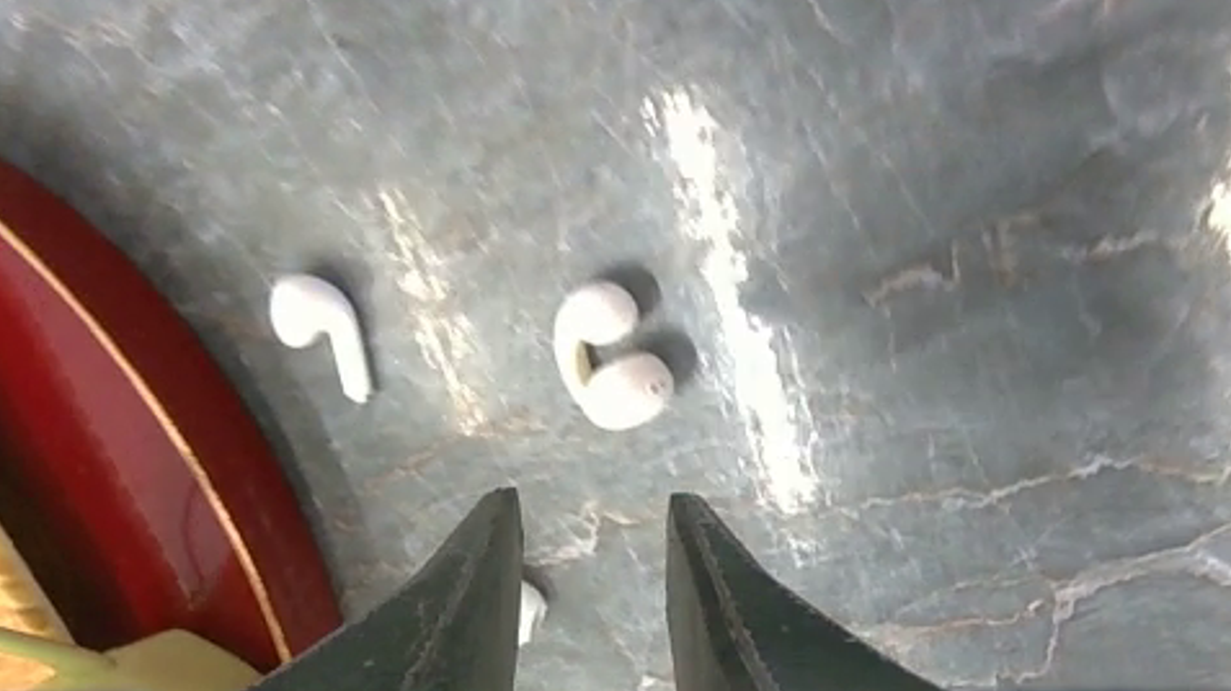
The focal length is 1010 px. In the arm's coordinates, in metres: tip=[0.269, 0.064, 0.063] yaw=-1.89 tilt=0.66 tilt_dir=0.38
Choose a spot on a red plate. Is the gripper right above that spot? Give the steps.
Red plate: pixel (70, 388)
Going straight down, the gripper lands at: (718, 391)
Error right in the image ≈ -0.186 m
Error up in the image ≈ -0.031 m
Image right, in the arm's axes = (cos(yaw), sin(yaw)) = (cos(-1.89), sin(-1.89)) = (-0.314, -0.949)
Image up, in the arm's axes = (-sin(yaw), cos(yaw)) = (0.949, -0.314)
Move = error right × image right + error up × image up = -0.186 × (-0.314, -0.949) + (-0.031) × (0.949, -0.314) = (0.029, 0.186) m
New position = tip + move = (0.269, 0.064) + (0.029, 0.186) = (0.298, 0.250) m
Length of the move = √(0.029² + 0.186²) = 0.188 m
Lined up (within 0.02 m)? 0.188 ≥ 0.02, so no
